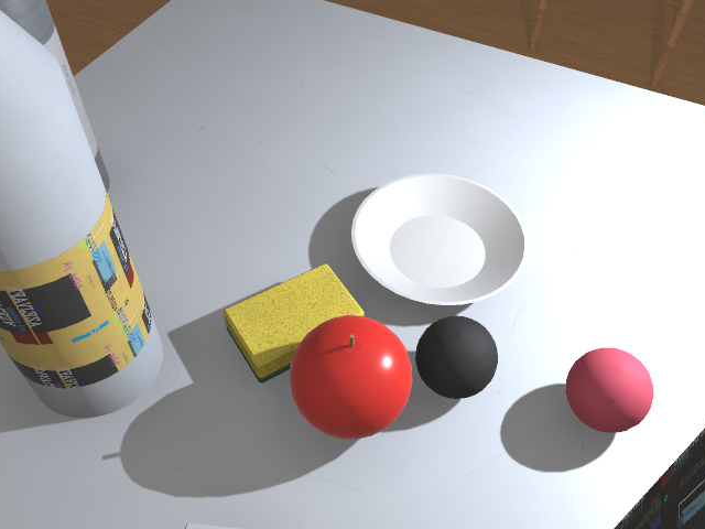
* **which farther the plate located at (440,239) vs the spot at (338,373):** The plate located at (440,239).
* **which farther the sponge located at (286,319) vs the ball located at (609,390):** The sponge.
* **which farther the spot at (366,391) vs the spot at (431,290):** The spot at (431,290).
* **which farther the spot at (570,393) vs the spot at (685,308):** The spot at (685,308).
* **which farther the spot at (624,29) vs the spot at (9,6):** The spot at (624,29).
* **distance between the sponge located at (286,319) and the plate located at (440,239):** 0.16 meters.
